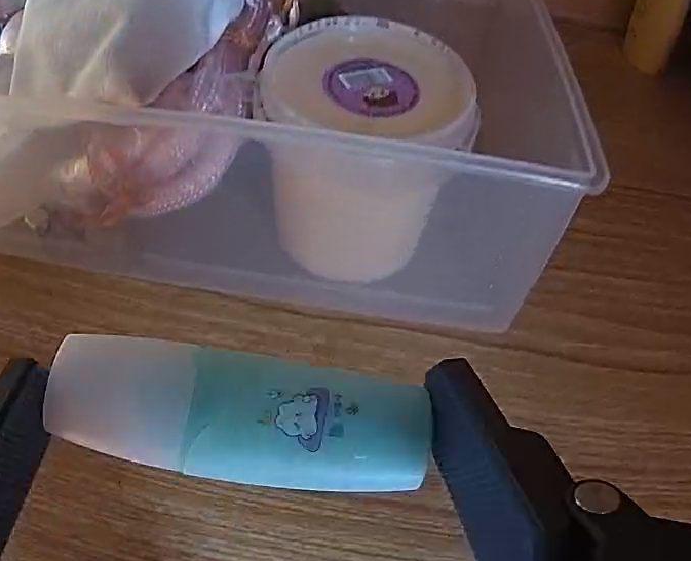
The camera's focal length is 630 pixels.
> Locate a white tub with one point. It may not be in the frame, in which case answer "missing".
column 363, row 146
